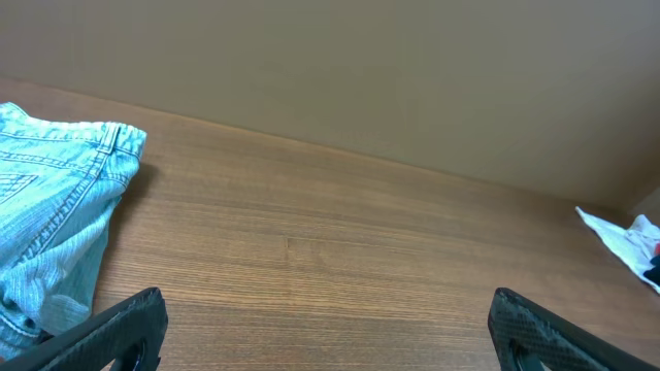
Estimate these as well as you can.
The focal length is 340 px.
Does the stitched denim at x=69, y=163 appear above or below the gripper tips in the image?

Above

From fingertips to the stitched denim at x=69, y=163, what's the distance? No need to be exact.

Approx. 13 in

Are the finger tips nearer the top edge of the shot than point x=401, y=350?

Yes

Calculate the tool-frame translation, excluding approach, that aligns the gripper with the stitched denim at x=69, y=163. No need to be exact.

Left by 10 in; down by 2 in

